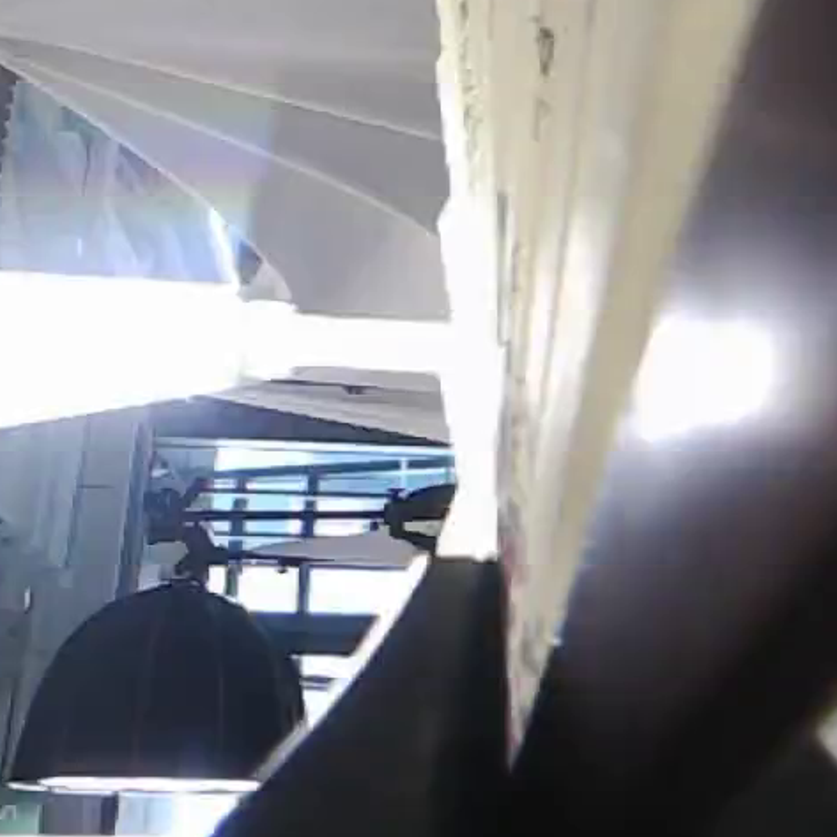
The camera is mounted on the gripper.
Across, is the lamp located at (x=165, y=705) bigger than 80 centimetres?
no
